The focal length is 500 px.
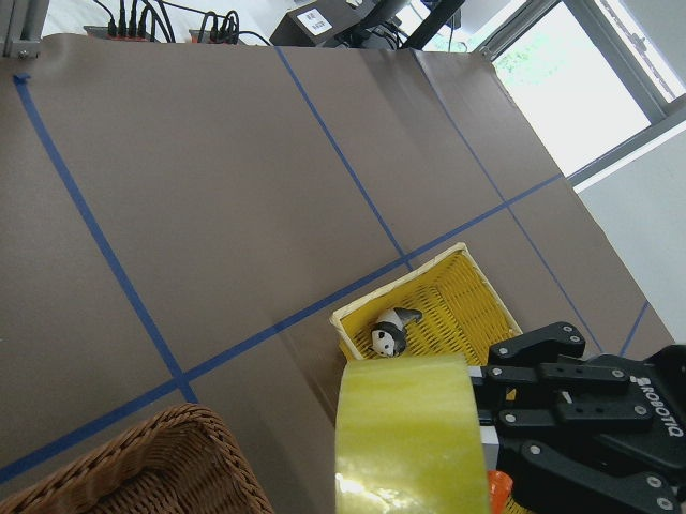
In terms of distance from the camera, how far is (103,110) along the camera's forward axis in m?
0.545

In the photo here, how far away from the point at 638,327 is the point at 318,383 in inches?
37.92

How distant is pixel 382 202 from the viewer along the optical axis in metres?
0.781

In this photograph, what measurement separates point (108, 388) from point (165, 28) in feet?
1.837

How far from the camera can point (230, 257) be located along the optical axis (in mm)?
561

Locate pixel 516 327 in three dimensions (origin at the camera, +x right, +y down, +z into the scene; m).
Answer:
(0.250, 0.098, 0.719)

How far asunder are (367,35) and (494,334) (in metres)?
0.713

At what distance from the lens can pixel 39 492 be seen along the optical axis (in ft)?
1.014

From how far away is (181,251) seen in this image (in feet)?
1.728

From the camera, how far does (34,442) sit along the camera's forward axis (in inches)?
14.81

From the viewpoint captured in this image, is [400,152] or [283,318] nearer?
[283,318]

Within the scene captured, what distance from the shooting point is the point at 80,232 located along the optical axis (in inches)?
18.50

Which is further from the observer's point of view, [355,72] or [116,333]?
[355,72]

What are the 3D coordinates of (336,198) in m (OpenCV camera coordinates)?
(-0.010, -0.088, 0.719)

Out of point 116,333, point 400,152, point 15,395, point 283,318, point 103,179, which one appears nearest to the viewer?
point 15,395

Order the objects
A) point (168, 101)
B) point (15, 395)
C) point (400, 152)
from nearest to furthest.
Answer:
1. point (15, 395)
2. point (168, 101)
3. point (400, 152)

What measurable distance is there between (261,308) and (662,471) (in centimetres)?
41.7

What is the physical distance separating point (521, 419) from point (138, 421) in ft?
1.099

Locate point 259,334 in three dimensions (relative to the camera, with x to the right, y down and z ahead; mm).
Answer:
(-90, 82, 540)

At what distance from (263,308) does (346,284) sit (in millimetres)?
138

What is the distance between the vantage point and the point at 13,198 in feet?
1.463

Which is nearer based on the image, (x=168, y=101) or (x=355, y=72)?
(x=168, y=101)

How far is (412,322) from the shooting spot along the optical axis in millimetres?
683
